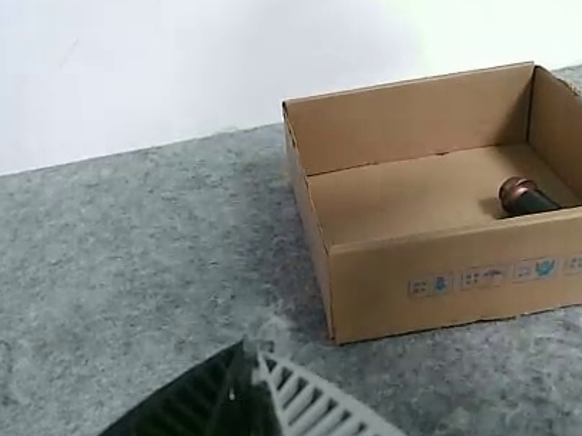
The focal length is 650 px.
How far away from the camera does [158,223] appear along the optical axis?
37.5cm

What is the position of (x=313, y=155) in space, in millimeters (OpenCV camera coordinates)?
(13, -37, 386)

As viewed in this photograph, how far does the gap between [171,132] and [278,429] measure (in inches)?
14.57

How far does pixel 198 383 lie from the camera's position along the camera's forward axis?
0.390ft

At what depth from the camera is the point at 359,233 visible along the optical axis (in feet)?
1.122

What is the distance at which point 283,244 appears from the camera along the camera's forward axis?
345 millimetres

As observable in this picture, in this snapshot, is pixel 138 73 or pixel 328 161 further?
pixel 138 73

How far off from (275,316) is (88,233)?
0.456 ft

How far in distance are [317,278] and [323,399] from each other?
0.627 feet

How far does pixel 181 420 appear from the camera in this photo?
0.348 feet

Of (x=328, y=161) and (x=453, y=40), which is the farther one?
(x=453, y=40)

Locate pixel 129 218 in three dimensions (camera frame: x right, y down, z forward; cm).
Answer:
(-9.5, 0.1, 38.1)

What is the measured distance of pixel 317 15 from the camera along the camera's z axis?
430mm

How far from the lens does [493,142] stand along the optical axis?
399mm

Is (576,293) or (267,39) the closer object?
(576,293)

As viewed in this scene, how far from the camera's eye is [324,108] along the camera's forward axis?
371 millimetres

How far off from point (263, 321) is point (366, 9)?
239mm

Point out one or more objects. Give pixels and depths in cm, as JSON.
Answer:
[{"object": "plain white wall", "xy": [116, 27], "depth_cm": 41.0}, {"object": "lidless brown cardboard box", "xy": [503, 274], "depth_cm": 26.6}]
